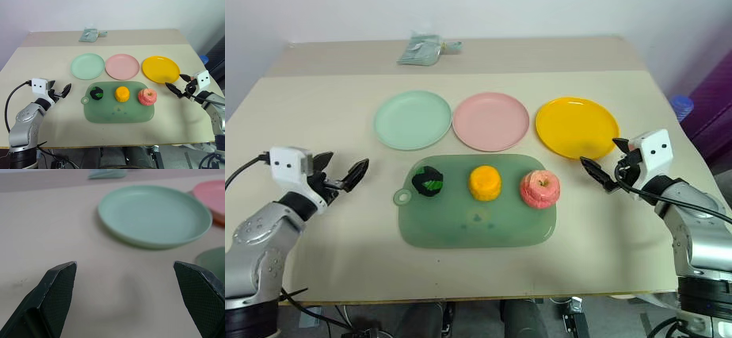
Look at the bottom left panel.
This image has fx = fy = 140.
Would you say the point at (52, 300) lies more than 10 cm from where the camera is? Nope.
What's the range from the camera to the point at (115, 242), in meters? ~0.215 m.
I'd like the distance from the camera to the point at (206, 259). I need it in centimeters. ~18.8 cm.
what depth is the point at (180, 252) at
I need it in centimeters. ~20.2 cm.
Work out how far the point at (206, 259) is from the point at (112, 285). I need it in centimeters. ~13.5 cm.
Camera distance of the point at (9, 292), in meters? ~0.152 m.
